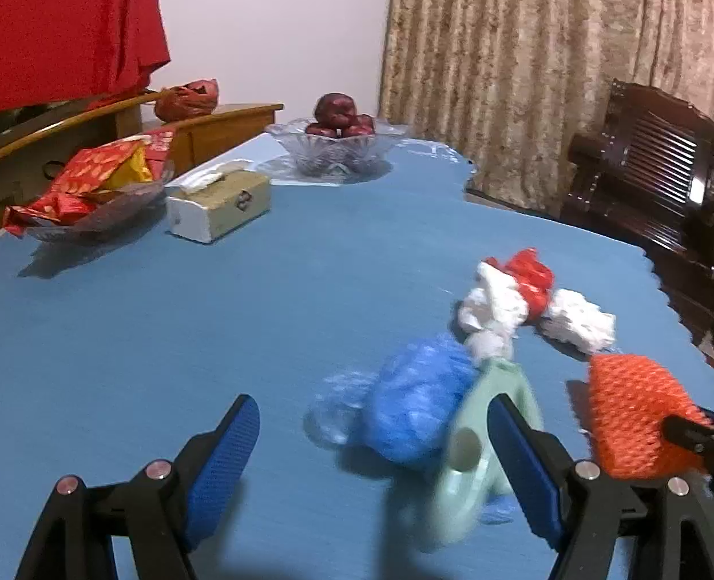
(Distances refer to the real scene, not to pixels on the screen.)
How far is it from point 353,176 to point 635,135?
1613 millimetres

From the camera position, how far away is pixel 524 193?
1.987 m

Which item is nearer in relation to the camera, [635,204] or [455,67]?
[635,204]

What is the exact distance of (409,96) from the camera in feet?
7.147

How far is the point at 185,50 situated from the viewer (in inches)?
45.44

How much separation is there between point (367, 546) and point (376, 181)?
1.835 feet

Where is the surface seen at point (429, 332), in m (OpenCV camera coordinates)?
(0.058, 0.033, 0.277)

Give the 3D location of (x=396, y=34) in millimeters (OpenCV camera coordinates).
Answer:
(253, -1826, 2006)

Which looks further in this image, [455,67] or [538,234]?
[455,67]

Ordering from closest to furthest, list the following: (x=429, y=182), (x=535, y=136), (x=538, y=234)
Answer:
(x=538, y=234) < (x=429, y=182) < (x=535, y=136)

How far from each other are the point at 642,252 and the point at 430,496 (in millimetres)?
505

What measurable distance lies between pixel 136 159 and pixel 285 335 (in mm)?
389

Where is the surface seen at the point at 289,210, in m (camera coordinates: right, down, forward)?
(-0.093, -0.109, 0.469)

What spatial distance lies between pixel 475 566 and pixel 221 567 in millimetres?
128

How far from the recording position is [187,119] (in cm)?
106.1

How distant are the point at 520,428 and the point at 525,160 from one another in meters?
2.225

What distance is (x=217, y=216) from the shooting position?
384mm

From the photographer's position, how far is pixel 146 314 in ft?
0.940

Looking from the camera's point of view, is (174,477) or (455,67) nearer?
(174,477)

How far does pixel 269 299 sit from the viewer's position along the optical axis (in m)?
0.308

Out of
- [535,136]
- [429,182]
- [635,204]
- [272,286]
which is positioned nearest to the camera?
[272,286]

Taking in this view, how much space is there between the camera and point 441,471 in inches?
5.97

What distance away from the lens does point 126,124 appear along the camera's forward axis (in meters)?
0.927
